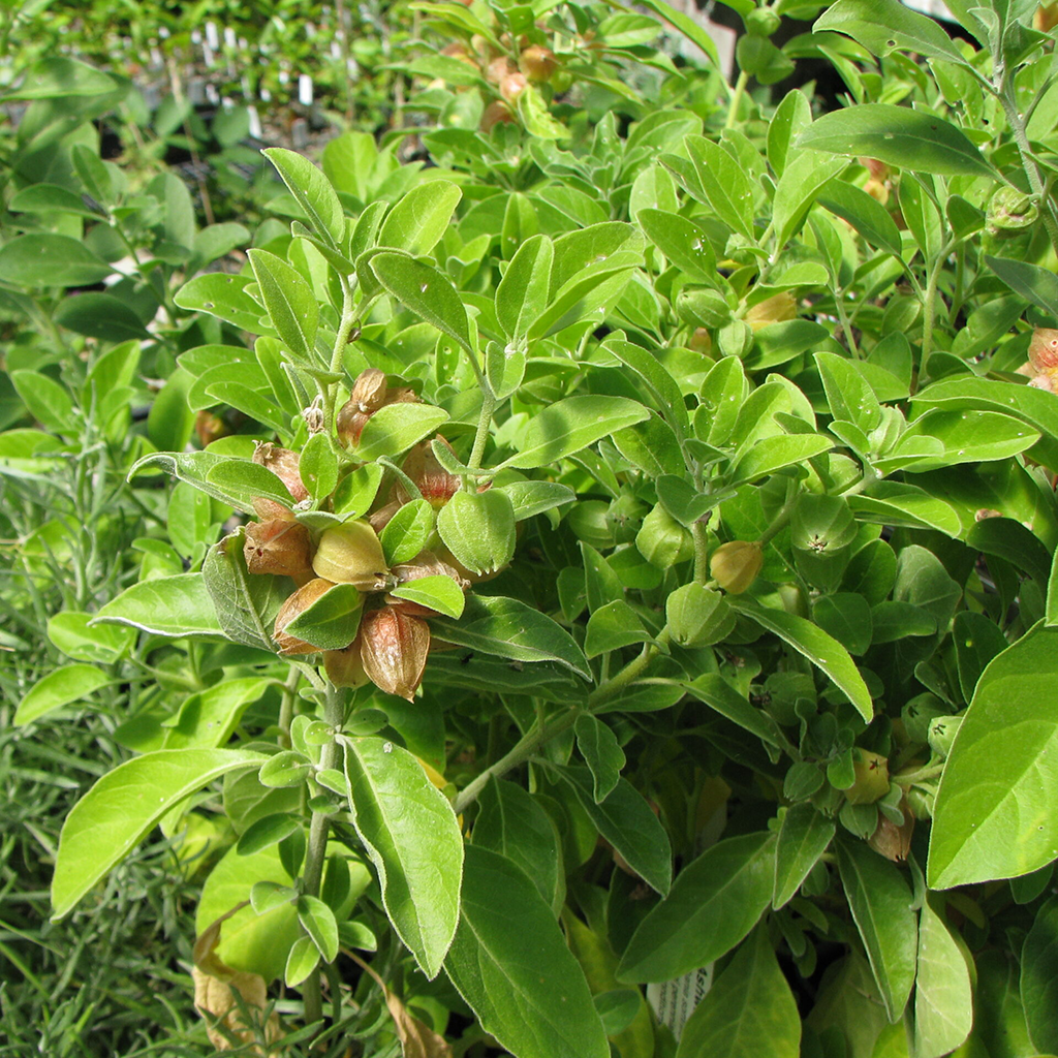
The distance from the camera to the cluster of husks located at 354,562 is 27.8cm.
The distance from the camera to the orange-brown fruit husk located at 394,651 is 28.1cm.
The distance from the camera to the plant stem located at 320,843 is 33.2cm.
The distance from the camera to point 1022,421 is 30.4cm.
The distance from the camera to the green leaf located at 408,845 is 29.2cm.
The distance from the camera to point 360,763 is 30.3cm.
